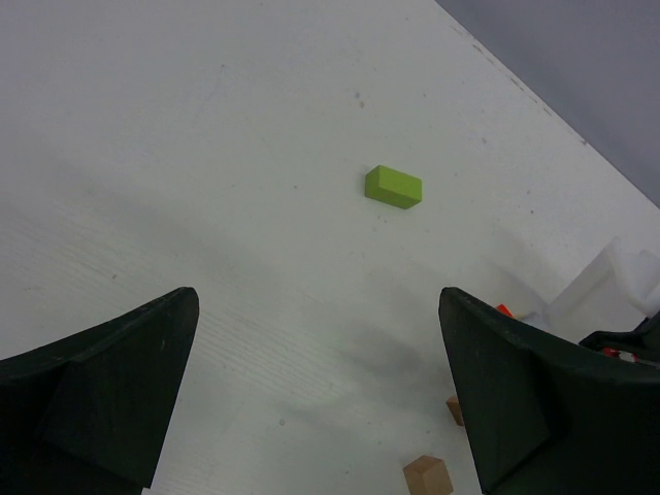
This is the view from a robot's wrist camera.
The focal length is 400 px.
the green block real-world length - 2.2in
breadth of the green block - 1.2in
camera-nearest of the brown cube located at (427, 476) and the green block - the brown cube
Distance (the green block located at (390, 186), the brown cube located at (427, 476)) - 9.3in
